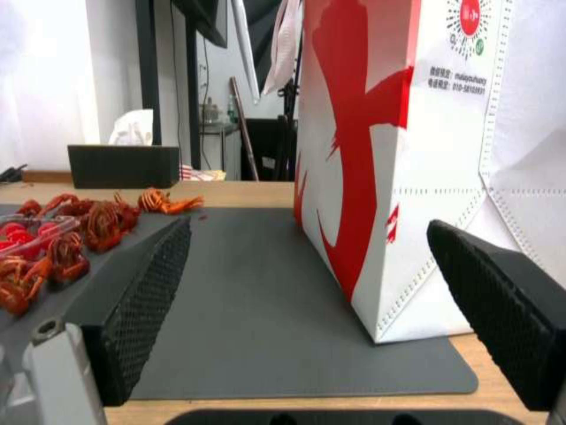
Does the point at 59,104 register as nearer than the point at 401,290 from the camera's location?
No

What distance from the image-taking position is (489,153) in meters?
0.221

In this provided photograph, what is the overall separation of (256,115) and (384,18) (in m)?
2.713

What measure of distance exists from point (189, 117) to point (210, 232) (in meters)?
1.009

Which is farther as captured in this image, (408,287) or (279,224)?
(279,224)

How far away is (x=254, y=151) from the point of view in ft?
9.220

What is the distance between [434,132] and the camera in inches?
8.10

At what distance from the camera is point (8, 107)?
2.474 ft

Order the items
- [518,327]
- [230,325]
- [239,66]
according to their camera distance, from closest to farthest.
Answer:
[518,327] → [230,325] → [239,66]

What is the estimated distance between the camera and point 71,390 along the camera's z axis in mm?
61

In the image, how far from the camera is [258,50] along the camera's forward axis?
50.39 inches

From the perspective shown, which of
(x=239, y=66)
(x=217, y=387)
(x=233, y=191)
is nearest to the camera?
(x=217, y=387)

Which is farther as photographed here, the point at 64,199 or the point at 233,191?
the point at 233,191

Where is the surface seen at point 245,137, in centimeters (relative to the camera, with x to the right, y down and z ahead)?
(-34.5, -50.6, 253.3)

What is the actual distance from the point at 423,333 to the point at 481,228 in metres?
0.080

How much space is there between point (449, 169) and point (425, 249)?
0.159 feet

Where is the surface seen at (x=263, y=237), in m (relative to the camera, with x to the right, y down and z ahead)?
(-0.032, 0.028, 0.433)

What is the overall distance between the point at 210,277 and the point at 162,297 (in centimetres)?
23.1

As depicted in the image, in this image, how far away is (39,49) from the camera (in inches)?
28.66

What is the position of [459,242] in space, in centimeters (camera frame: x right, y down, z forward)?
(6.4, 0.8, 10.4)

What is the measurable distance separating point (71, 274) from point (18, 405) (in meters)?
0.296

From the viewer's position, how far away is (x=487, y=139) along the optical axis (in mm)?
218

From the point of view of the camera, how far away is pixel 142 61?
2.864ft
